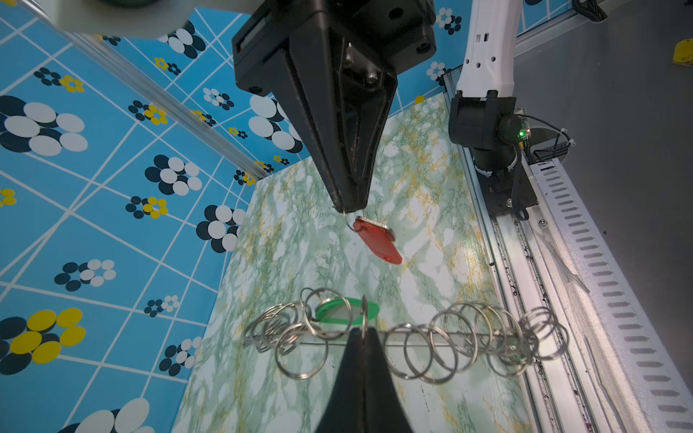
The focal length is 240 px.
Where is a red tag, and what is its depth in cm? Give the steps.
Position in the image: (376, 235)
Edges: (369, 248), (391, 230)
Apparent size = sqrt((391 - 369)^2 + (248 - 230)^2) = 28 px
Actual size ≈ 1.6 cm
Depth = focal length * actual size / apparent size = 240 * 1.6 / 28 = 13.7 cm
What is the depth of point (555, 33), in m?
0.518
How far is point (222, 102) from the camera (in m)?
0.730
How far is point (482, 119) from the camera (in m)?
0.325
